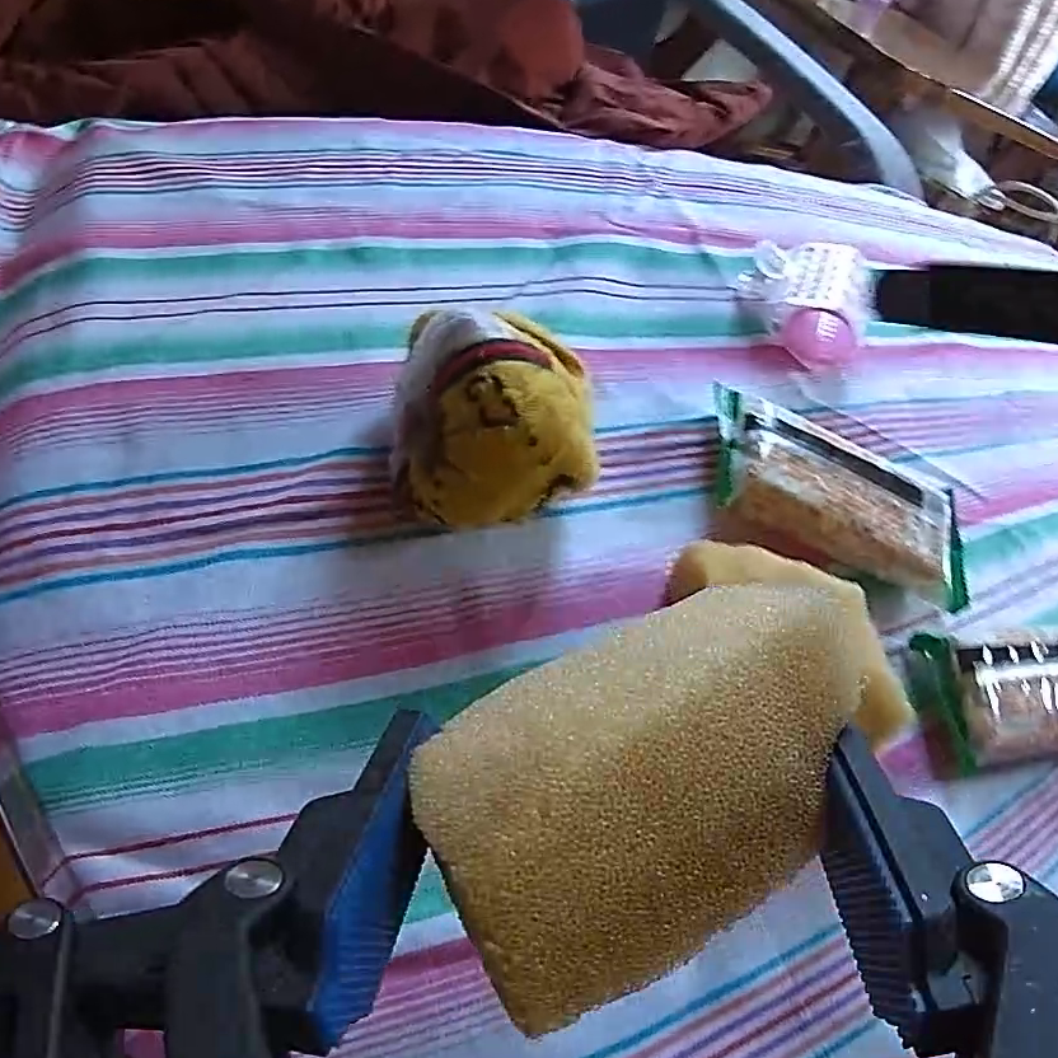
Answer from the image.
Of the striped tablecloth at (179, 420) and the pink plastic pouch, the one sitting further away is the pink plastic pouch.
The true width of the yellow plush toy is 57 mm.
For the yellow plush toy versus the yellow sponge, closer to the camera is the yellow sponge.
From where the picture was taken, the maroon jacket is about 366 mm away.
